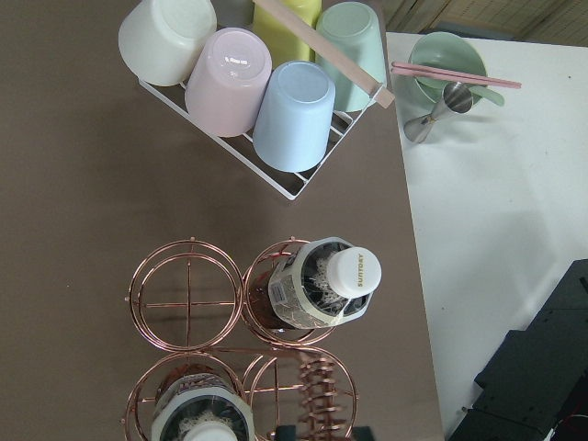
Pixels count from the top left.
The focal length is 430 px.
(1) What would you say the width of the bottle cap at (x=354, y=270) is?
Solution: 3.7cm
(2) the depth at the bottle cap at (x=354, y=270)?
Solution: 28.6cm
